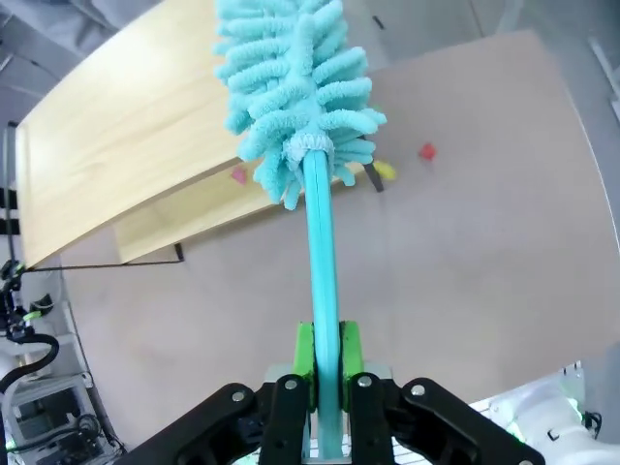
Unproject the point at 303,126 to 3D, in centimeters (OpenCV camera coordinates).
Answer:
(0.2, -4.6, 13.5)

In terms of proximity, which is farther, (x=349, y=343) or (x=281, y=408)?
(x=349, y=343)

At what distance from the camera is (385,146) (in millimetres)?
545

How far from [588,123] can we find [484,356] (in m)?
0.43

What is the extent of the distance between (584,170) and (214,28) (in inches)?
21.66

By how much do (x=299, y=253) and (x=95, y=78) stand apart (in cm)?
41.4

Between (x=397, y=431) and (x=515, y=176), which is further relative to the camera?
(x=515, y=176)

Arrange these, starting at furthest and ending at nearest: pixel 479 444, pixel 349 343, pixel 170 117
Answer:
pixel 170 117, pixel 349 343, pixel 479 444

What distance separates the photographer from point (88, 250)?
2.687ft

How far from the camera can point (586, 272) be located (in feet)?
1.37

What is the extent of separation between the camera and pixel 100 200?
32.7cm

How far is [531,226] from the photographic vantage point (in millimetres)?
456

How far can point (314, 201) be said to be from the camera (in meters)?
0.13

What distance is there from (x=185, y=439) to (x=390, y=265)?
49.4cm

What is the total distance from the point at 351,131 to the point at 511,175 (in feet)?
1.46

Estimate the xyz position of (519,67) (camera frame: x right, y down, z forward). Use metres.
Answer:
(0.362, -0.287, 0.451)

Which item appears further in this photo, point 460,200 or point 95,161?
point 460,200

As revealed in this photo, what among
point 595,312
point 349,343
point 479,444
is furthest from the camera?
point 595,312

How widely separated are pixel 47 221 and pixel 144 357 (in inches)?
18.97

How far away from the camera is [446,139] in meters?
0.51

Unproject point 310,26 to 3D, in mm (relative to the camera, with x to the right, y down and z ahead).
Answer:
(5, -94, 135)

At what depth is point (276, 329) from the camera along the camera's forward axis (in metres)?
0.62

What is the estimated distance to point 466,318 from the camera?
1.623ft
